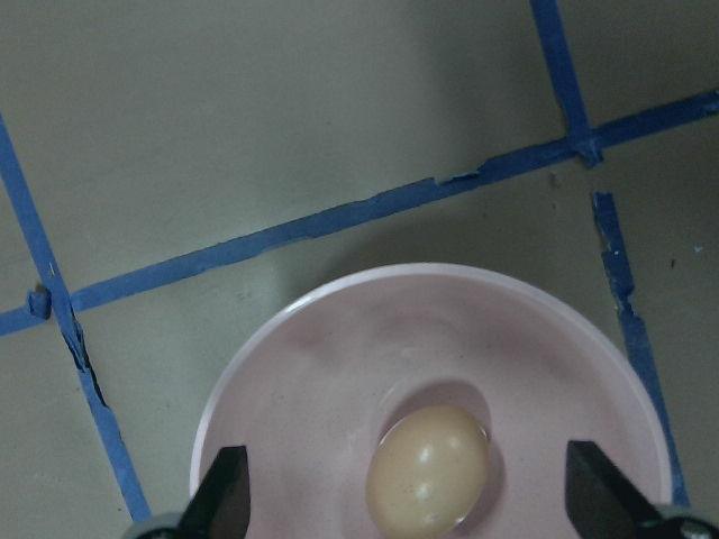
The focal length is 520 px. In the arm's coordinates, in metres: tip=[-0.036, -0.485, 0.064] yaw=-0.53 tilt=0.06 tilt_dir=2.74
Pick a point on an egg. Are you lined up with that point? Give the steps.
Egg: pixel (428, 468)
Going straight down, the gripper lands at: (400, 387)
Gap right in the image: about 0.010 m
Gap up in the image: about -0.021 m
Image right, in the arm's axes = (cos(yaw), sin(yaw)) = (cos(-0.53), sin(-0.53)) = (0.863, -0.506)
Image up, in the arm's axes = (-sin(yaw), cos(yaw)) = (0.506, 0.863)
Move = gap right * image right + gap up * image up = 0.010 * (0.863, -0.506) + (-0.021) * (0.506, 0.863) = (-0.002, -0.023) m
Target = tip + move = (-0.036, -0.485) + (-0.002, -0.023) = (-0.038, -0.508) m
Distance to move = sqrt((-0.002)^2 + (-0.023)^2) = 0.023 m
Lined up (within 0.02 m)? 0.023 >= 0.02, so no
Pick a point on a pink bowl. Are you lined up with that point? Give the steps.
Pink bowl: pixel (388, 341)
Going straight down, the gripper lands at: (400, 387)
Gap right in the image: about -0.005 m
Gap up in the image: about 0.021 m
Image right, in the arm's axes = (cos(yaw), sin(yaw)) = (cos(-0.53), sin(-0.53)) = (0.863, -0.506)
Image up, in the arm's axes = (-sin(yaw), cos(yaw)) = (0.506, 0.863)
Move = gap right * image right + gap up * image up = -0.005 * (0.863, -0.506) + 0.021 * (0.506, 0.863) = (0.006, 0.021) m
Target = tip + move = (-0.036, -0.485) + (0.006, 0.021) = (-0.030, -0.464) m
Distance to move = sqrt(0.006^2 + 0.021^2) = 0.022 m
Lined up (within 0.02 m)? 0.022 >= 0.02, so no
